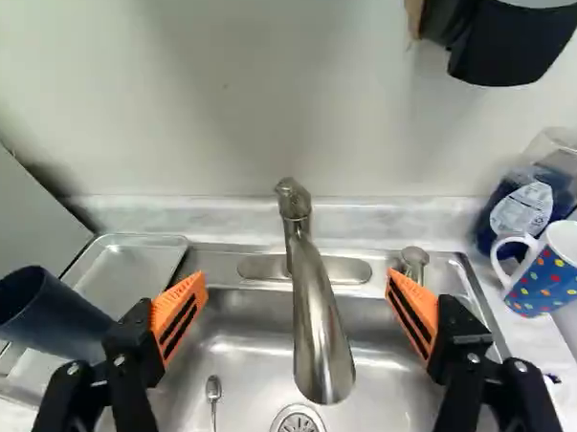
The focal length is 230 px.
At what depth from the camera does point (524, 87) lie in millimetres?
277

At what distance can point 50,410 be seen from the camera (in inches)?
3.24

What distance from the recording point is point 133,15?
28.5cm

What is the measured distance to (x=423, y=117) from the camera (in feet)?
1.06

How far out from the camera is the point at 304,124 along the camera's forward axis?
35.4 cm

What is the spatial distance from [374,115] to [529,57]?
16.8cm

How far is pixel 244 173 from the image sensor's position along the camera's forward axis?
1.423 ft

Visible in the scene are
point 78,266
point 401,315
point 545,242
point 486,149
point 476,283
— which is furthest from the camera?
point 78,266

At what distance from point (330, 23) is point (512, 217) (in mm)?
367

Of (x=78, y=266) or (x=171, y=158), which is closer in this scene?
(x=171, y=158)

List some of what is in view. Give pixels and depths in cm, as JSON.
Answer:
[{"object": "lever", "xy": [294, 201], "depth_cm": 31.1}, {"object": "faucet", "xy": [321, 349], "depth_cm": 17.4}, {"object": "wall", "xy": [219, 129], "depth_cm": 37.7}, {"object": "sink", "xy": [248, 344], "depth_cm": 53.3}]

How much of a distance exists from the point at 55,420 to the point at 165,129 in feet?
1.31

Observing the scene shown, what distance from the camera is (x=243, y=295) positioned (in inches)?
17.59

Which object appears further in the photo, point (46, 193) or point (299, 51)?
point (46, 193)

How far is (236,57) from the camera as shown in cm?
30.4

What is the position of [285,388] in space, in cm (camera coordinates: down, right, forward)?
(37.4, -0.6, 48.0)

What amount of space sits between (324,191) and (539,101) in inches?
12.56

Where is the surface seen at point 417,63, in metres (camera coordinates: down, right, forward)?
(-0.187, 0.159, 0.280)
